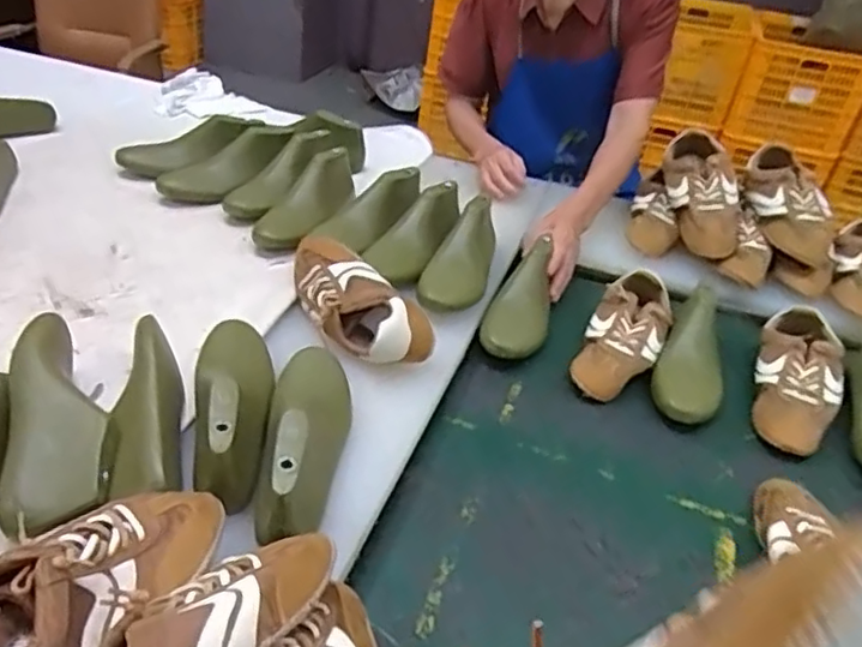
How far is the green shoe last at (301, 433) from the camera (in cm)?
73.4
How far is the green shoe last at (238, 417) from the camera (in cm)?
75.9
